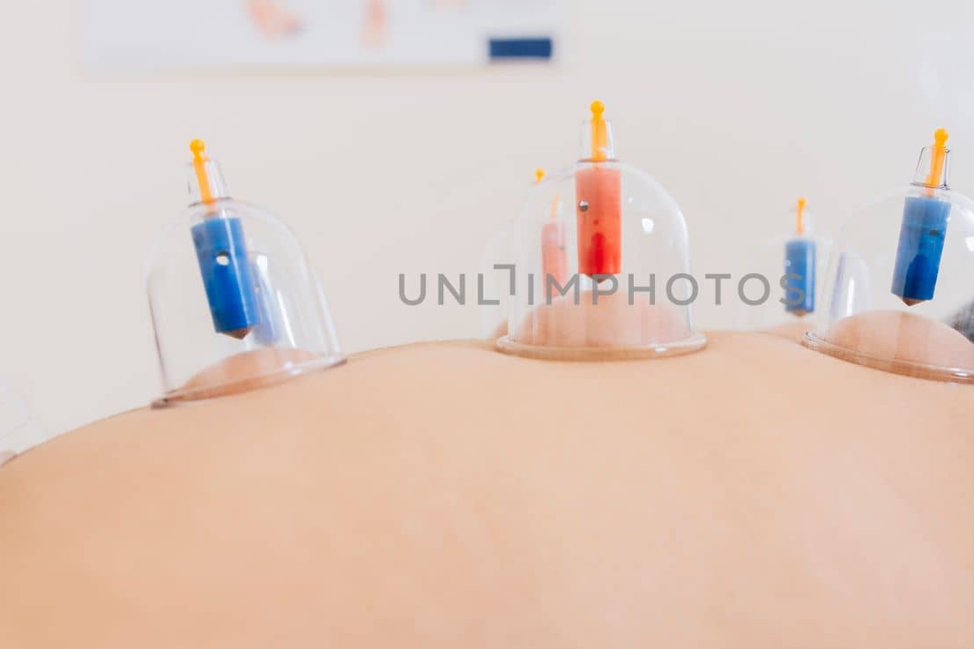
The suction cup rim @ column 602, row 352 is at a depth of 24.7 cm.
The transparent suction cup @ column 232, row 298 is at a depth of 26.1 cm.
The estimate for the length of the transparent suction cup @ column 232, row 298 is 7.5 cm.
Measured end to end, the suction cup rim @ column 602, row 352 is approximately 5.5 cm.
